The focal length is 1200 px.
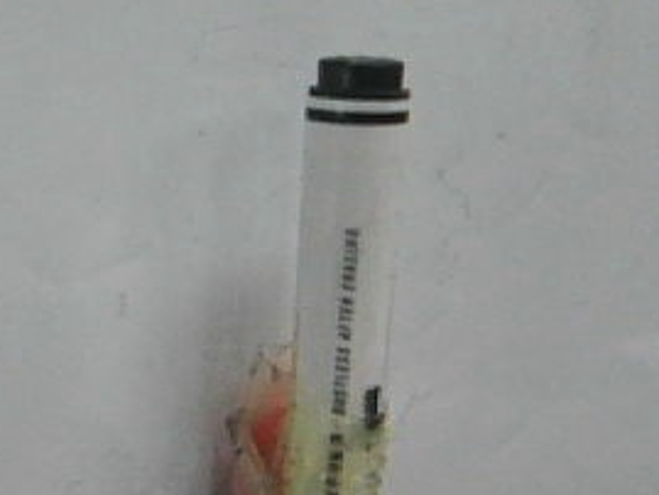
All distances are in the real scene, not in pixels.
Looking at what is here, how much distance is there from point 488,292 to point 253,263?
0.177 ft

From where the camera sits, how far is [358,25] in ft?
0.67

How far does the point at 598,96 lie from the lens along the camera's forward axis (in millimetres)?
239

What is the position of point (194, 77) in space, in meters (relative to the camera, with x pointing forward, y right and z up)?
(0.187, -0.021, 0.026)

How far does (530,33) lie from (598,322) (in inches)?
2.47

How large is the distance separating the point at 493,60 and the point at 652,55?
0.04 metres

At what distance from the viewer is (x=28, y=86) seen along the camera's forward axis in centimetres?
17.1

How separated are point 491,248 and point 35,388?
0.303 feet

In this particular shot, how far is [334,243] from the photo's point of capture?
181 millimetres

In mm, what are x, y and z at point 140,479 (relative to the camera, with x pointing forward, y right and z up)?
(195, -31, -38)

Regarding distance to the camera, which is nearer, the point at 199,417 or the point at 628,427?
the point at 199,417

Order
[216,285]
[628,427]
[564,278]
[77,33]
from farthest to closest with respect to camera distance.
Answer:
[628,427]
[564,278]
[216,285]
[77,33]

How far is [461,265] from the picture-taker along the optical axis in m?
0.23

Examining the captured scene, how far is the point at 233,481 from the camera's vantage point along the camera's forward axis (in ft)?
0.65

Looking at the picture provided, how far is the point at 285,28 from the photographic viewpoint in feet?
0.64

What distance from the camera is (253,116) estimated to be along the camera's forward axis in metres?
0.20

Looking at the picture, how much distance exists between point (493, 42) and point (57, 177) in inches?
3.38

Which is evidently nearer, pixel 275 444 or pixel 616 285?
pixel 275 444

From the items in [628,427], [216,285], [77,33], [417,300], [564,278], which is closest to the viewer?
[77,33]

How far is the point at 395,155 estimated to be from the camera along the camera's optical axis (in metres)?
0.18

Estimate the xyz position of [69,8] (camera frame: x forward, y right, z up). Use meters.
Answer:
(0.173, -0.037, 0.034)

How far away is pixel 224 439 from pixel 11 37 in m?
0.08

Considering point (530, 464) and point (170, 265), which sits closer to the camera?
point (170, 265)
